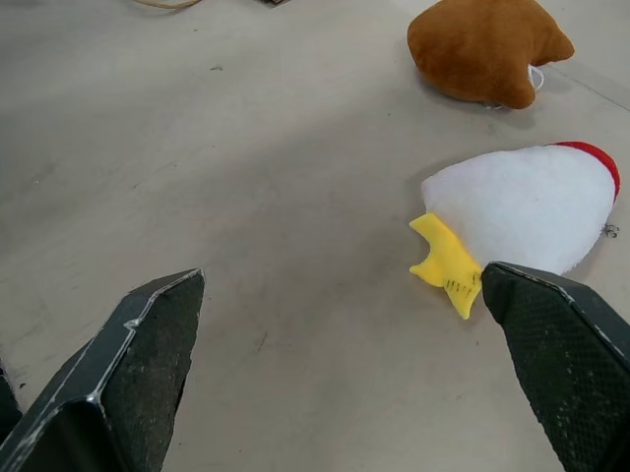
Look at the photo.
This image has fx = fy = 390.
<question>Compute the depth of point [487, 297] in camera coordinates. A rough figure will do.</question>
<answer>Around 10 cm</answer>
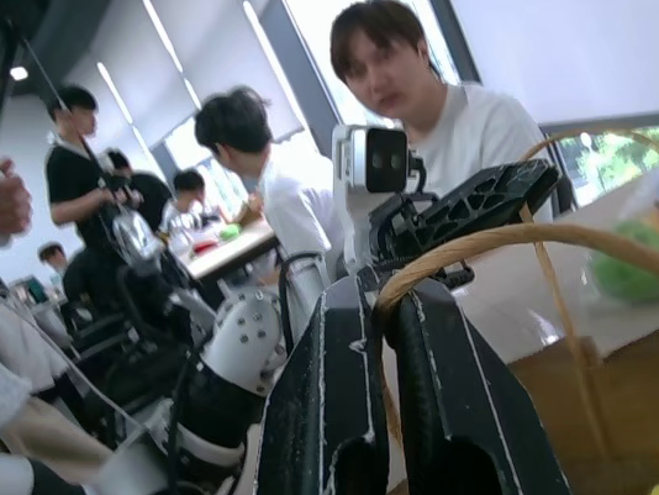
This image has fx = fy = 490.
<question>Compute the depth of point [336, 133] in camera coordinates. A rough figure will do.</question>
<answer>Around 32 cm</answer>
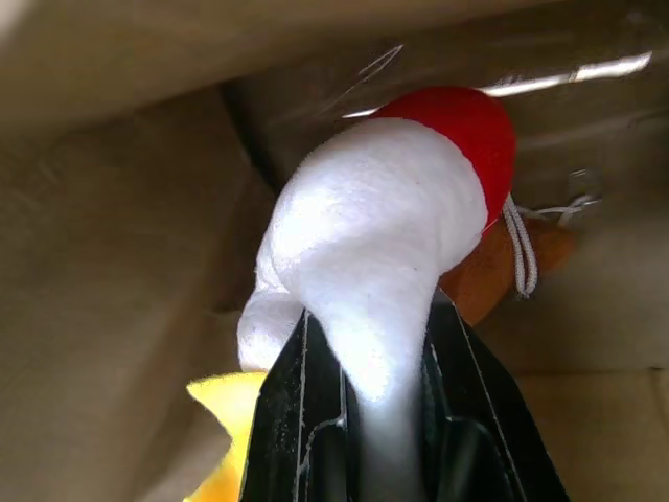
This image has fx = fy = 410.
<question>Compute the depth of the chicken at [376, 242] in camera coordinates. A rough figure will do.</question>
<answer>Around 7 cm</answer>
